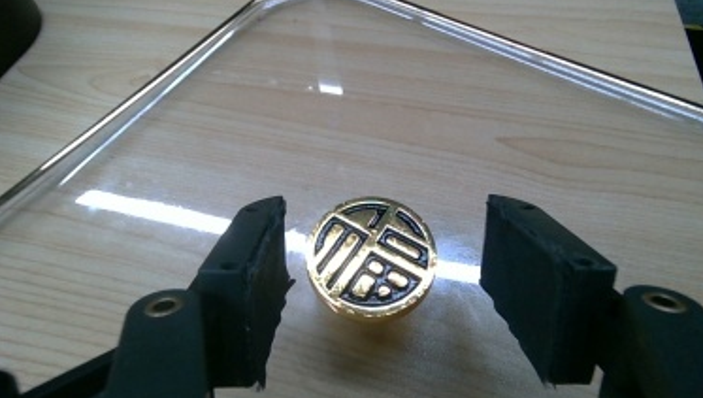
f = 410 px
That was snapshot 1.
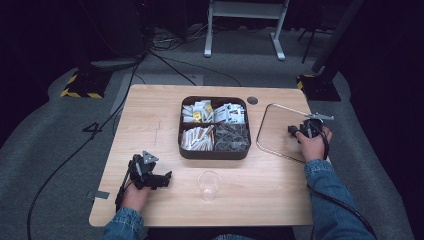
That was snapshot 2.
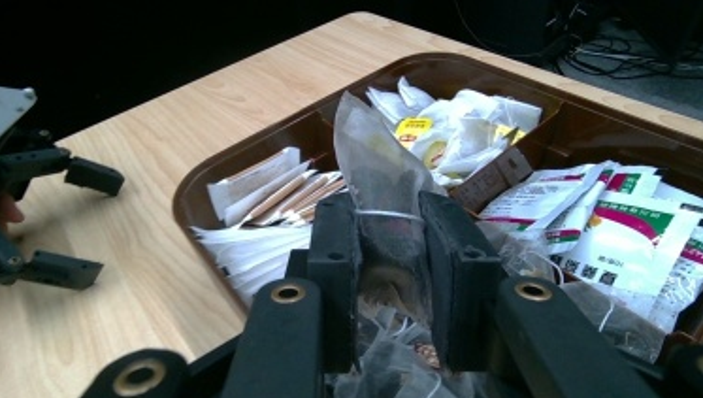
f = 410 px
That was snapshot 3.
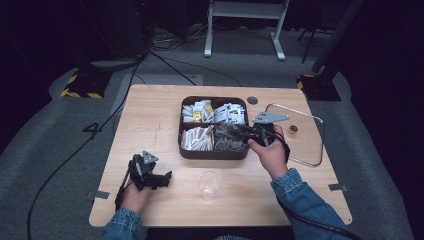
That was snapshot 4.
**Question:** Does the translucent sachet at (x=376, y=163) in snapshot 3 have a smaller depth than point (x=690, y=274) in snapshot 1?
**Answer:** Yes.

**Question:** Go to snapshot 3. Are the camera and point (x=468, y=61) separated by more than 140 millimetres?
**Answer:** Yes.

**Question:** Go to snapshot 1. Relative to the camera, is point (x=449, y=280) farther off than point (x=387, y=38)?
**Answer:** No.

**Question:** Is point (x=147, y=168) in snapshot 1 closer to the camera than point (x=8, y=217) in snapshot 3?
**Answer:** Yes.

